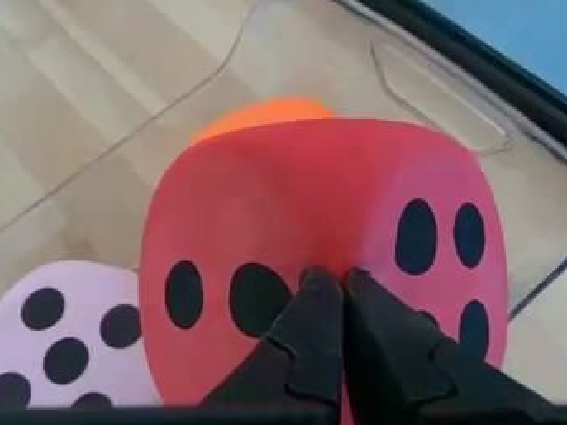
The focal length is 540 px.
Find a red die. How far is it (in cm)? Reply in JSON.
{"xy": [338, 194], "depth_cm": 11.4}
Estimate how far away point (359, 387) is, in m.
0.086
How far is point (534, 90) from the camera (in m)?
0.341
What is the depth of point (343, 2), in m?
0.391
